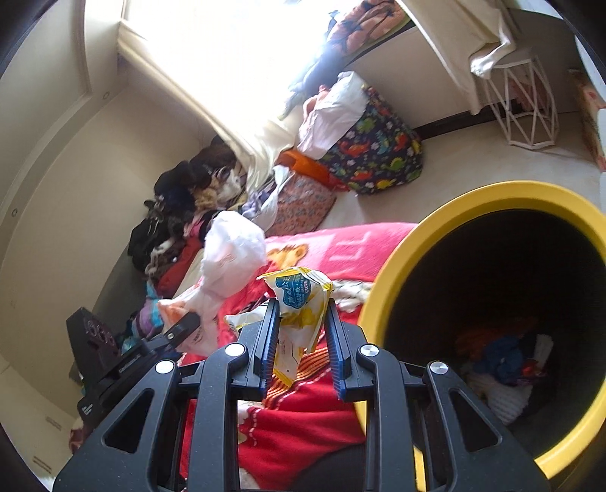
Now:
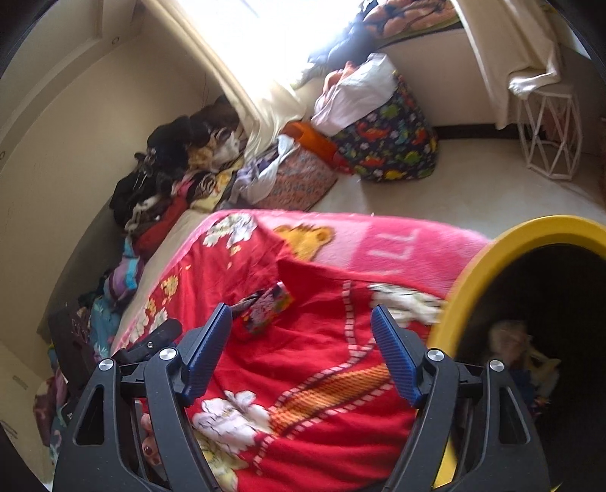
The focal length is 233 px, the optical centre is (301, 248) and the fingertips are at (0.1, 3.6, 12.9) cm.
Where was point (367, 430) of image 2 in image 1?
[329, 398]
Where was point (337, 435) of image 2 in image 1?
[306, 403]
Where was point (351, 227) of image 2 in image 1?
[321, 240]
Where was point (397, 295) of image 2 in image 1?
[346, 287]
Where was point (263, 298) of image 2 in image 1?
[254, 307]
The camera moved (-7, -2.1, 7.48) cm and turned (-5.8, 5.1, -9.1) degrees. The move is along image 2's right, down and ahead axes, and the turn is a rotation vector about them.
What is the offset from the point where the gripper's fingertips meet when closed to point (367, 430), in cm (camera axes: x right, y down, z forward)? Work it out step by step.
In image 1: (329, 398)
Lens distortion: too large to triangulate
Estimated depth ≈ 14.9 cm
Right of the camera ≈ 5.7 cm
Down from the camera ≈ 15.7 cm
From the fingertips = (right, down, depth) − fingertips = (5.7, 15.7, 14.9) − (0.1, 3.6, 12.9) = (5.6, 12.1, 2.0) cm
Between the fingers? no
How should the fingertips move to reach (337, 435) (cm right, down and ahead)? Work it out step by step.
In image 1: (306, 403)
Lens distortion: too large to triangulate
Estimated depth ≈ 15.4 cm
Right of the camera ≈ 3.1 cm
Down from the camera ≈ 16.5 cm
From the fingertips = (right, down, depth) − fingertips = (3.1, 16.5, 15.4) − (0.1, 3.6, 12.9) = (3.0, 12.9, 2.5) cm
Between the fingers? no
